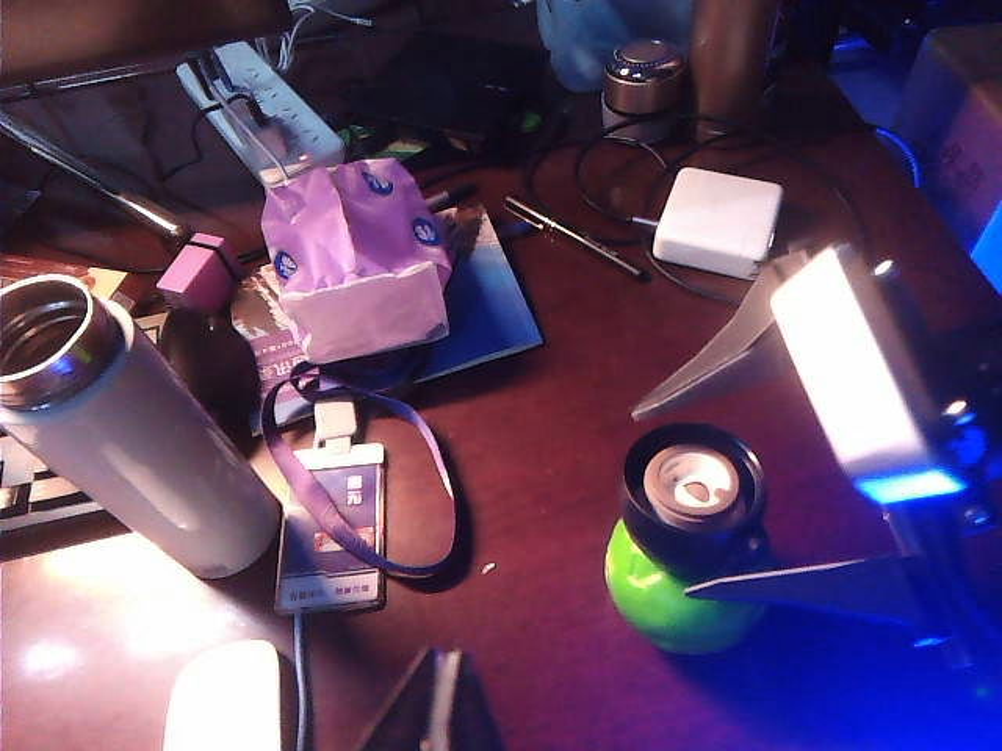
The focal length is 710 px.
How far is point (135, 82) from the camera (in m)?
0.755
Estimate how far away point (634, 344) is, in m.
0.497
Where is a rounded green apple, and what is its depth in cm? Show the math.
Location: (666, 592)
Edge pixels: (605, 561), (735, 644)
Span in pixels = √((735 − 605)² + (644 − 561)²) = 154 px
Physical span ≈ 7.1 cm
Distance = focal length × physical span / span in pixels = 710 × 7.1 / 154 = 32.7 cm
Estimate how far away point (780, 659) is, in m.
0.371
